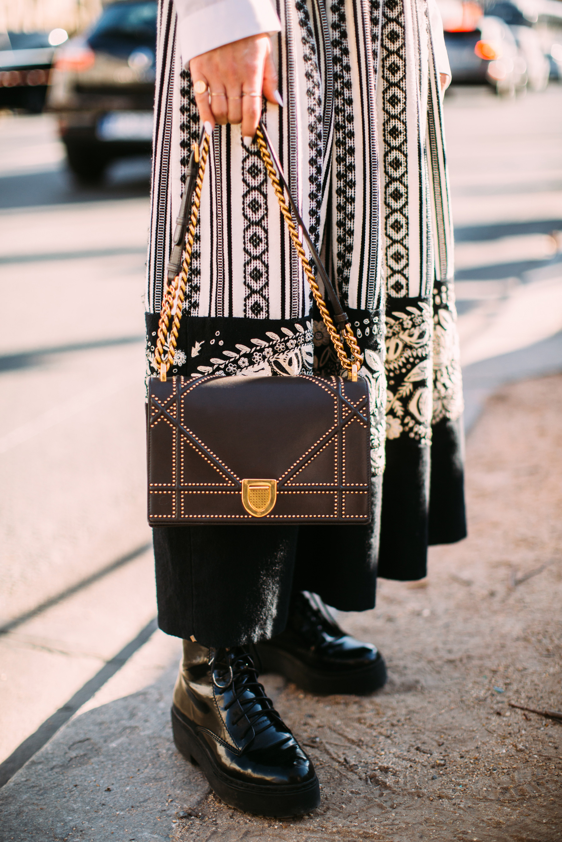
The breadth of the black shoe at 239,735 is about 0.11 m.
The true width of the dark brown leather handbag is 0.23 m.
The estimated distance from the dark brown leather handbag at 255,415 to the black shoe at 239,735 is 0.38 m.
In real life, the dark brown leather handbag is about 0.42 m long.
